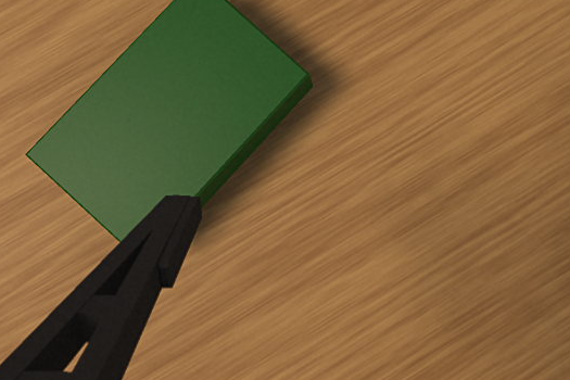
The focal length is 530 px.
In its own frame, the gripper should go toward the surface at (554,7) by 7.2 cm right and 1.0 cm up.
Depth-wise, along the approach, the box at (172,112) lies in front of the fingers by 7.9 cm.
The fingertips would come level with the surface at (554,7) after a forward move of 12.5 cm.
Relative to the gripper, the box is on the left.
